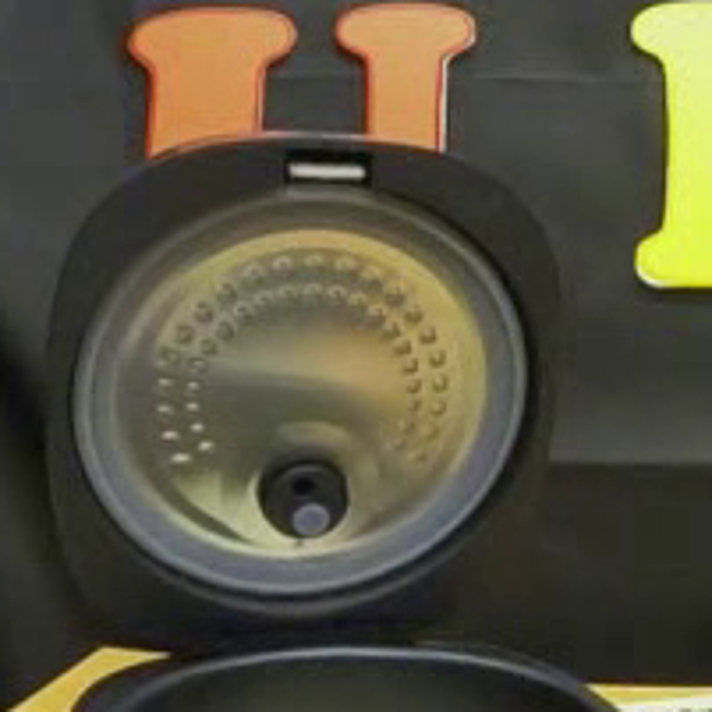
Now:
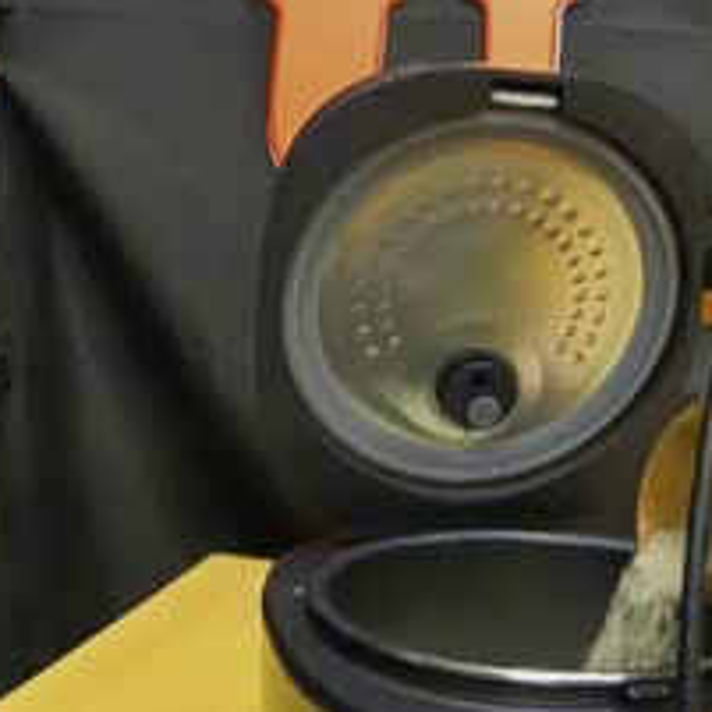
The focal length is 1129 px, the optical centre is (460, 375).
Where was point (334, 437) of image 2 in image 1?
[144, 549]
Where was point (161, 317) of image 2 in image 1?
[38, 397]
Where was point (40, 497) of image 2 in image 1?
out of view
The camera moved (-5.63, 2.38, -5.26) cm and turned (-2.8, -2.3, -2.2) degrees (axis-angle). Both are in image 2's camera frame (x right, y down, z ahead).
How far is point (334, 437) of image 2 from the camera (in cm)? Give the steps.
Same point in image 1: (144, 549)
Lens distortion: too large to triangulate
Estimated depth ≈ 52.5 cm
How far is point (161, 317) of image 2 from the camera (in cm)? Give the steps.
Same point in image 1: (38, 397)
Lens distortion: too large to triangulate
Estimated depth ≈ 100.4 cm
